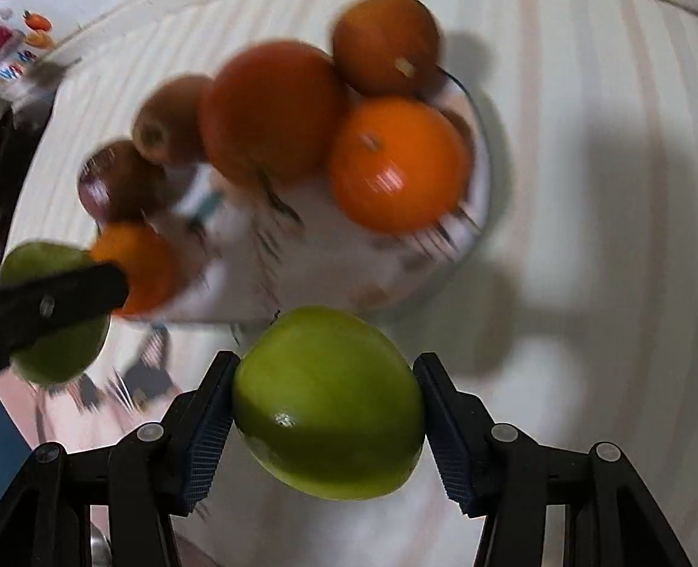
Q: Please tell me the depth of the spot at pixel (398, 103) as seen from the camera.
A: approx. 14.1 cm
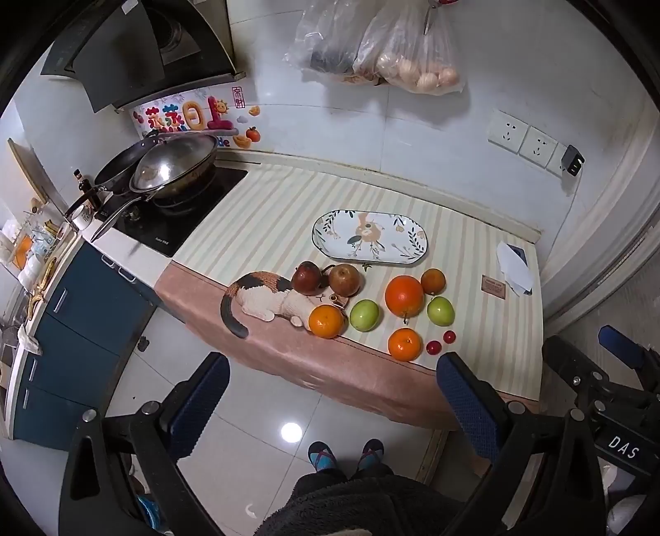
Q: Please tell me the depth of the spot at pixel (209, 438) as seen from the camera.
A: approx. 97.0 cm
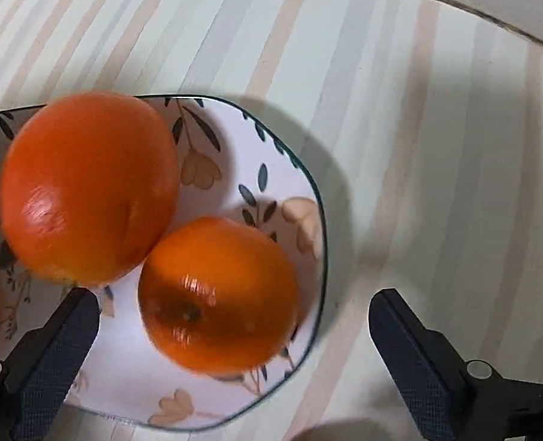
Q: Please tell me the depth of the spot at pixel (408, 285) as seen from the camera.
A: approx. 17.2 cm
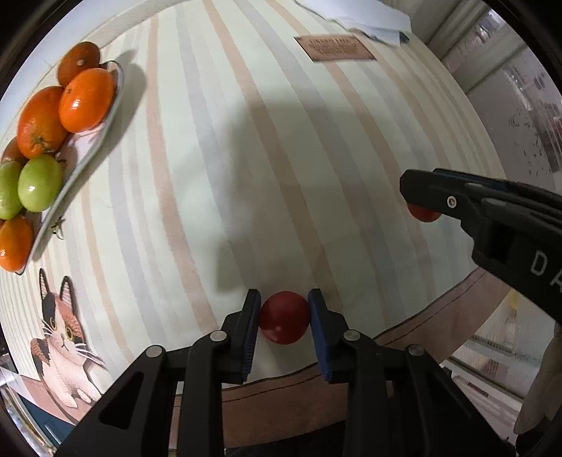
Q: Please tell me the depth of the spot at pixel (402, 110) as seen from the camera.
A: approx. 15.6 cm
